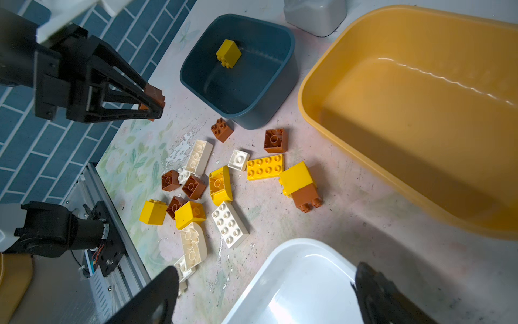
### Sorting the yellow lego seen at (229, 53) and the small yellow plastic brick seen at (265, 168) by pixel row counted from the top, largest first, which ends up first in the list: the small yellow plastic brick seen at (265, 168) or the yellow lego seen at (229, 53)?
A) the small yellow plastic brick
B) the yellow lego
A)

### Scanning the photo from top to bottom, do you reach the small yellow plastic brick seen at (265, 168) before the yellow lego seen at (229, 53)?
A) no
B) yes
A)

